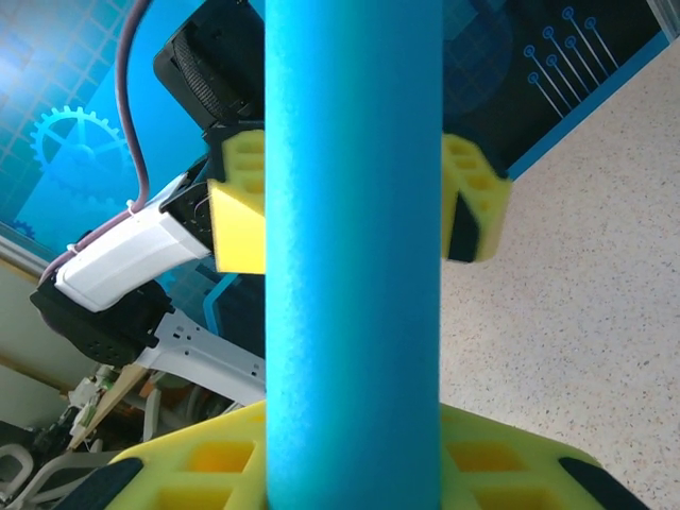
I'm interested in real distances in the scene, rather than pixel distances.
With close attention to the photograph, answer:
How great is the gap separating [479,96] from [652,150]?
278mm

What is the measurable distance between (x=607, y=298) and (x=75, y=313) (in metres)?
0.555

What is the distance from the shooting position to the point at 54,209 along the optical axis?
31.76 inches

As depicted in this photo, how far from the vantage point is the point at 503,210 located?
0.159 m

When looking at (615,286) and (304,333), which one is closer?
(304,333)

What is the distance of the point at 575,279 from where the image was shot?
1.671 ft

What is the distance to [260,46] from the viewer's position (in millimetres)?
236

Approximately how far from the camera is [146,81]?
0.663m

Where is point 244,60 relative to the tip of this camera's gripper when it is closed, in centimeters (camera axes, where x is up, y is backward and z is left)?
(14.7, -14.0, 5.6)

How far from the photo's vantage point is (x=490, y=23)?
2.141 ft

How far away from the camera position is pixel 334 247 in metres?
0.051

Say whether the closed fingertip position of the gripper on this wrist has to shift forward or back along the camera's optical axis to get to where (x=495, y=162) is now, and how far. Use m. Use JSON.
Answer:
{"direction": "forward", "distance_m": 0.080}

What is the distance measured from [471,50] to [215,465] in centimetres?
74.6

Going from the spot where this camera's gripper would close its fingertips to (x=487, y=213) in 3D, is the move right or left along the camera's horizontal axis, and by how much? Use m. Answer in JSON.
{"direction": "right", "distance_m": 0.051}

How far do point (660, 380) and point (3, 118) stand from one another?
1.006 m

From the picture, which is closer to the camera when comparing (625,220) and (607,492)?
(607,492)

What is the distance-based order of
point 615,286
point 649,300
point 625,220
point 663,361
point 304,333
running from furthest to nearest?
point 625,220, point 615,286, point 649,300, point 663,361, point 304,333

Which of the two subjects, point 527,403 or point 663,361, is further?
point 527,403

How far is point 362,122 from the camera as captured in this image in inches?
2.03

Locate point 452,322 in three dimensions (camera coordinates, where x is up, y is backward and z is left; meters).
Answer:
(-0.096, -0.629, -0.167)

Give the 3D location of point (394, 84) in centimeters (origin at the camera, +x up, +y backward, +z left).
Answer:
(2.2, -5.2, -0.7)

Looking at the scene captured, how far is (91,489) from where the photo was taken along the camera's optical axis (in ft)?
0.181

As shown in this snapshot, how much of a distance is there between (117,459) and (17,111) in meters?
0.880

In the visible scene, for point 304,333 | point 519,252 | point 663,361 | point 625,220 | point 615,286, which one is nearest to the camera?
point 304,333

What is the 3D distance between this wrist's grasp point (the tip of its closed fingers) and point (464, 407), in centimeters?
48.0

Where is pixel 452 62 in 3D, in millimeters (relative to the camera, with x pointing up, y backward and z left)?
(323, -677, -181)
